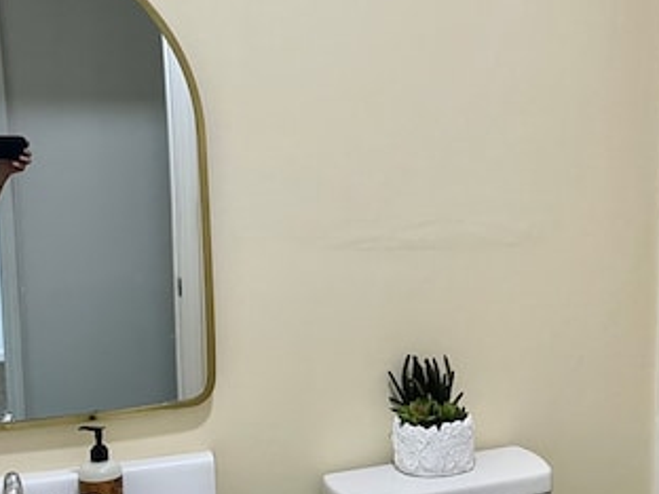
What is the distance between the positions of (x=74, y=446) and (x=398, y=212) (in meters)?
0.68

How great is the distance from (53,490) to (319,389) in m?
0.47

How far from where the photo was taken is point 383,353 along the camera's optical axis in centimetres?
184

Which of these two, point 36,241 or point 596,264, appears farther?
point 596,264

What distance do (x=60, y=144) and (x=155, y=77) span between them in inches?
7.2

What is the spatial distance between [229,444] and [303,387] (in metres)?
0.16

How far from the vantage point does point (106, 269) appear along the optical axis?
168cm

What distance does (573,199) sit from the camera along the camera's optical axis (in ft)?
6.35

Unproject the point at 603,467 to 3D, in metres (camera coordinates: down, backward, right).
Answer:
(0.46, -2.01, 0.57)

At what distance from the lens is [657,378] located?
6.67ft

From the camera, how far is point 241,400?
1.76 meters

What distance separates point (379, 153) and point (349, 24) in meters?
0.22

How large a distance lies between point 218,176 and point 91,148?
20 centimetres

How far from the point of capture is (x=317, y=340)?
1.79m

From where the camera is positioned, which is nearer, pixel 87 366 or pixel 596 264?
pixel 87 366

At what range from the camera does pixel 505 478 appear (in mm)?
1744

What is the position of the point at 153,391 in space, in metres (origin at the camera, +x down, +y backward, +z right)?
(0.24, -1.70, -0.29)

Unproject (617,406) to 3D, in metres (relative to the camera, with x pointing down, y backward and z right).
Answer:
(0.33, -2.01, 0.60)

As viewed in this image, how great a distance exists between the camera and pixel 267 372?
177 centimetres

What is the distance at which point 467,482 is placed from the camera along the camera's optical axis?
173 centimetres
